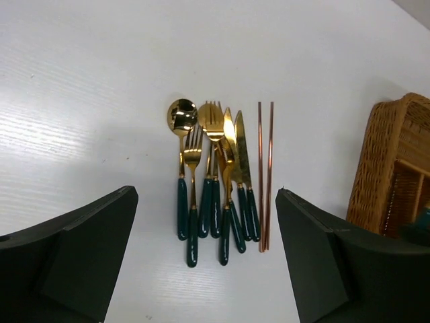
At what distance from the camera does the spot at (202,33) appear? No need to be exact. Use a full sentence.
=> The distance between the lens and the spot at (202,33) is 14 inches.
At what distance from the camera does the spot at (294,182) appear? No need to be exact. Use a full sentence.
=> The distance between the lens and the spot at (294,182) is 17 inches.
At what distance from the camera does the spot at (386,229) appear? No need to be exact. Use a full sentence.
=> The distance between the lens and the spot at (386,229) is 20 inches.
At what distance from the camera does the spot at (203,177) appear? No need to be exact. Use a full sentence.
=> The distance between the lens and the spot at (203,177) is 14 inches.
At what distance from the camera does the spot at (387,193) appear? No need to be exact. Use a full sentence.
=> The distance between the lens and the spot at (387,193) is 20 inches.
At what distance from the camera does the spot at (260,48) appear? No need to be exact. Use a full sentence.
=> The distance between the lens and the spot at (260,48) is 15 inches.
